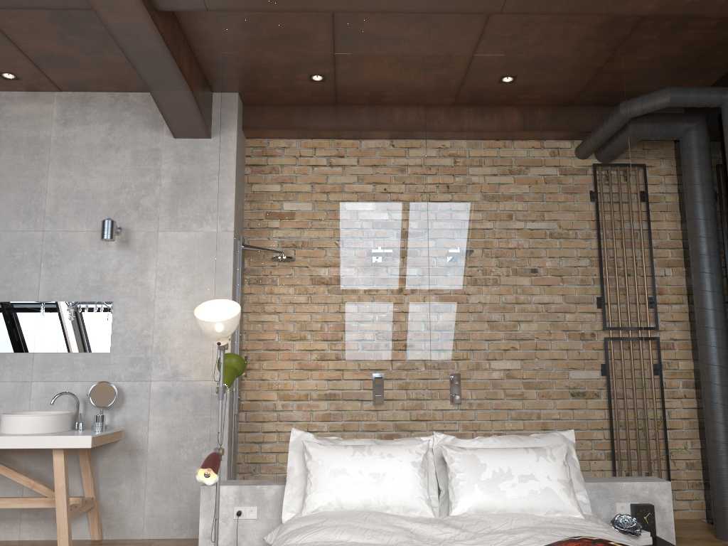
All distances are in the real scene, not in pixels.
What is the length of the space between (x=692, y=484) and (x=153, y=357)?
4.34 m

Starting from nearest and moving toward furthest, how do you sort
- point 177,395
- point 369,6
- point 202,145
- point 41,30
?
1. point 369,6
2. point 41,30
3. point 177,395
4. point 202,145

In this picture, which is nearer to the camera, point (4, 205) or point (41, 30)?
point (41, 30)

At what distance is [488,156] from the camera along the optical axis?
4324 millimetres

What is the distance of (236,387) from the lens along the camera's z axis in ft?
13.2

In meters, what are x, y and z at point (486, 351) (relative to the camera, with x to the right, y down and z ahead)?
(0.80, 0.51, 4.11)

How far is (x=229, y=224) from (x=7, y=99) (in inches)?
90.5

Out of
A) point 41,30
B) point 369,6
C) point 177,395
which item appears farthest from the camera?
point 177,395

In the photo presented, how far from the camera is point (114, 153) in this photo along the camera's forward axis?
4.91 m

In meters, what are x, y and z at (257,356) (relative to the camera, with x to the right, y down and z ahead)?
(-0.69, 0.54, 4.07)

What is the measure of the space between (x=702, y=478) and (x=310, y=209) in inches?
149

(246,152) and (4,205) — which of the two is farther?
(4,205)

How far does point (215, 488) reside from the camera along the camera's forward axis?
3.73 m

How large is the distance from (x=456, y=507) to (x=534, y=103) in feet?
8.98

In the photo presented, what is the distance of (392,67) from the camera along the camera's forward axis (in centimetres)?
441

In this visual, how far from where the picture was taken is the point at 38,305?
4704mm

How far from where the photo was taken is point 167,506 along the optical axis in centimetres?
450

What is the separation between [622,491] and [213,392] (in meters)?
2.58

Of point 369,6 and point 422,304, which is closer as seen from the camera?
point 369,6

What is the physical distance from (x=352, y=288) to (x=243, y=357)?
84 cm

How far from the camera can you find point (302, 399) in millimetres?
4029

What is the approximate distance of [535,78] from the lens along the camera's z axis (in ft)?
14.5

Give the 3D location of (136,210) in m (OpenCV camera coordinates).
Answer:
(-1.75, -0.48, 4.84)
